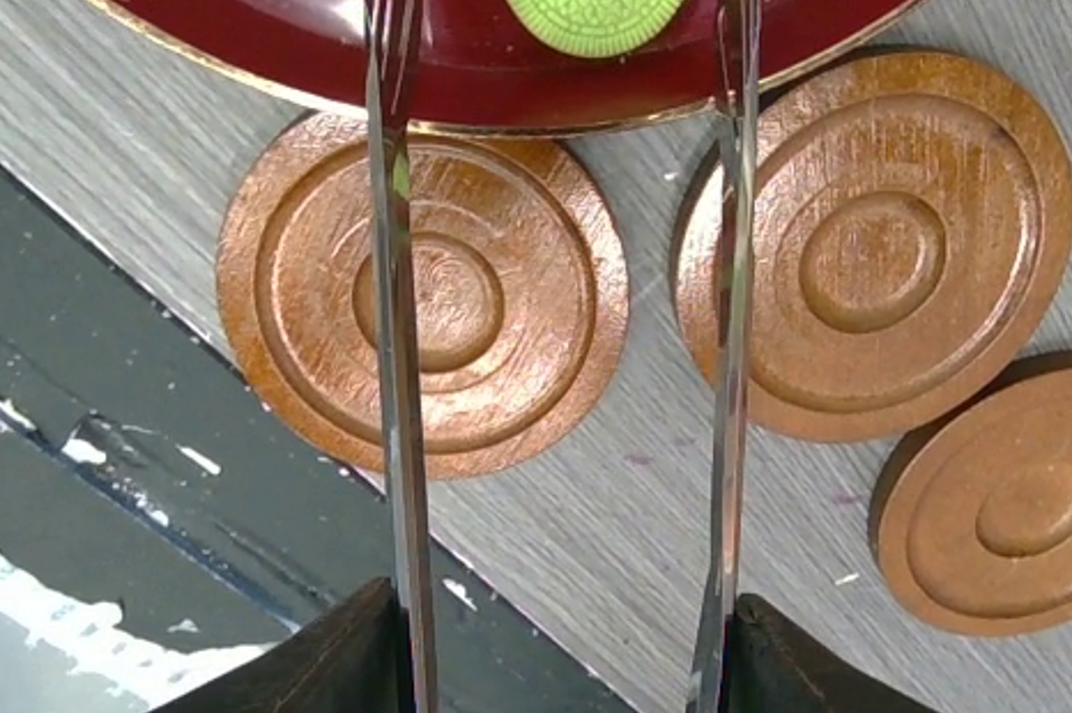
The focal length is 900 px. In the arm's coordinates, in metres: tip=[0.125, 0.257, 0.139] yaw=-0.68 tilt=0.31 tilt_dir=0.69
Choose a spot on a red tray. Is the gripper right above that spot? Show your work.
Red tray: pixel (265, 10)
Going straight down, the gripper lands at: (543, 328)
Offset right in the image ≈ -0.062 m
Offset up in the image ≈ 0.078 m
Image right, in the arm's axes = (cos(yaw), sin(yaw)) = (cos(-0.68), sin(-0.68)) = (0.778, -0.629)
Image up, in the arm's axes = (-sin(yaw), cos(yaw)) = (0.629, 0.778)
Move = offset right × image right + offset up × image up = -0.062 × (0.778, -0.629) + 0.078 × (0.629, 0.778) = (0.001, 0.100) m
Target = tip + move = (0.125, 0.257) + (0.001, 0.100) = (0.126, 0.357) m
Length of the move = √(0.001² + 0.100²) = 0.100 m
Lined up (within 0.02 m)? 0.100 ≥ 0.02, so no
